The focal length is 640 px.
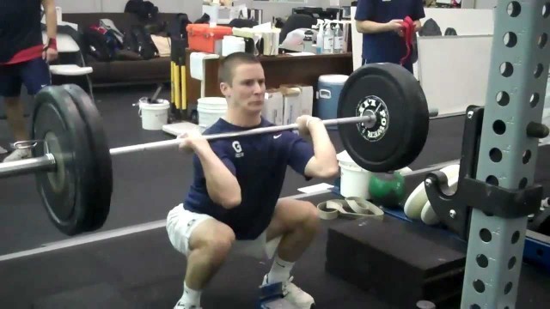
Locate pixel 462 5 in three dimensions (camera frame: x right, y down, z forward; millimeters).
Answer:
(2474, -1965, 8375)

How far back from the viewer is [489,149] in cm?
156

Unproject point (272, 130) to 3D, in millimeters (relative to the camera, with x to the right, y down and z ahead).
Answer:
(-7, -76, 1974)

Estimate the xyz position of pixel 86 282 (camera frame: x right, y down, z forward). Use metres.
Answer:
(-0.74, 0.50, 2.50)

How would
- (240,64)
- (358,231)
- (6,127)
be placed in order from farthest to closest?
1. (6,127)
2. (358,231)
3. (240,64)

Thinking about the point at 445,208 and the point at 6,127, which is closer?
the point at 445,208

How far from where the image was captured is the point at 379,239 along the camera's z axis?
254cm

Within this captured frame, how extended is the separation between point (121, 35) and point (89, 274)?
446cm

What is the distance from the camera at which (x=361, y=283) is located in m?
2.55

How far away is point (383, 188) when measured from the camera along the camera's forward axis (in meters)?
3.23

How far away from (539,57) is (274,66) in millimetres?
3799

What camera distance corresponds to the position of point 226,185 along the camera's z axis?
189cm

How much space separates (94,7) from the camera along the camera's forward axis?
700cm

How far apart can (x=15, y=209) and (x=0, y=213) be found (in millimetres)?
73

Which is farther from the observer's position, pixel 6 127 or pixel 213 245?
pixel 6 127

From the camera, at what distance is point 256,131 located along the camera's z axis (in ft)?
6.39

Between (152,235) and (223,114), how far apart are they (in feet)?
5.64

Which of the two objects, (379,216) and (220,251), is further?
(379,216)

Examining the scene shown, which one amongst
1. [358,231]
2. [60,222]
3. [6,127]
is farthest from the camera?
[6,127]

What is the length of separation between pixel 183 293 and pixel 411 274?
2.74ft

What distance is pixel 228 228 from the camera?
2.07 metres

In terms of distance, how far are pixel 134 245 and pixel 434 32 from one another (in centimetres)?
442

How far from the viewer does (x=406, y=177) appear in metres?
3.96
